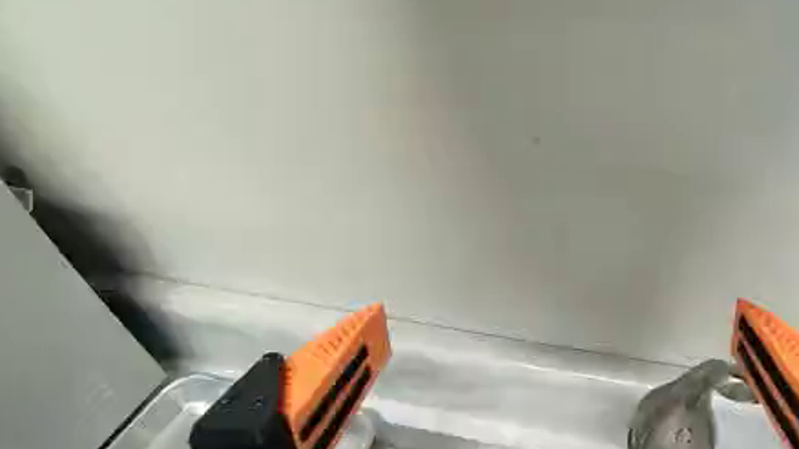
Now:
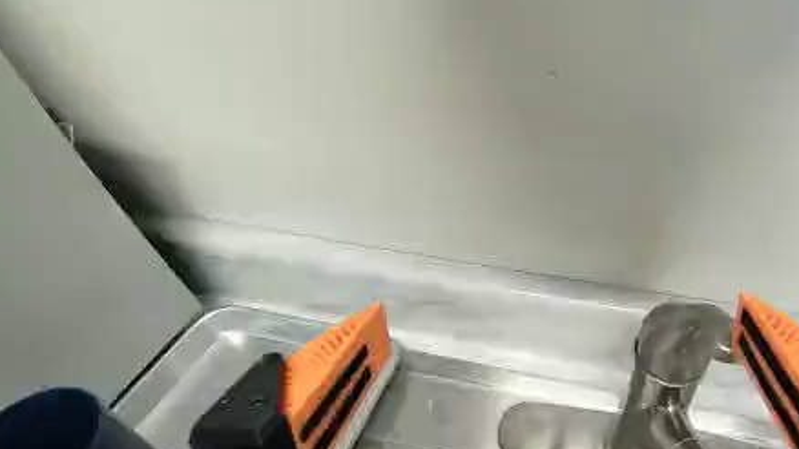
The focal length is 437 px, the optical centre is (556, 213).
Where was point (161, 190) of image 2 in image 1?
[123, 249]
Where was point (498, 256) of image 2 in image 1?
[484, 322]
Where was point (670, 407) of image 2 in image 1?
out of view
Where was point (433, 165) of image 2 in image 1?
[413, 229]
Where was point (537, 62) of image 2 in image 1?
[521, 129]
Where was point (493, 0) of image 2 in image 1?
[474, 67]
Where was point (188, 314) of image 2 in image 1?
[151, 383]
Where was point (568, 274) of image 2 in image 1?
[558, 342]
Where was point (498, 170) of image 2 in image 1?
[482, 236]
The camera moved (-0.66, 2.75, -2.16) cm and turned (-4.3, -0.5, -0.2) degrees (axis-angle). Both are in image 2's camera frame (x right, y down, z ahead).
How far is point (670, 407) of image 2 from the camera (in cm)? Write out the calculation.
In image 1: out of view, so can't triangulate
Estimated depth ≈ 28.9 cm
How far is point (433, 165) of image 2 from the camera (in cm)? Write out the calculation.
In image 1: (413, 229)
Lens distortion: small
Without the rotation = (413, 229) rotated by (4.3, 0.5, 0.2) degrees = (417, 196)
Disparity in y = 196 − 165 = 31 px
Pixels from centre = 196 − 213 = -17 px
Depth = (focal length × move down − pixels from centre × move ahead) / disparity = (437 × 2.75 − (-17) × (-2.16)) / 31 = (1201.75 − 36.72) / 31 = 1165.03 / 31 = 37.6 cm
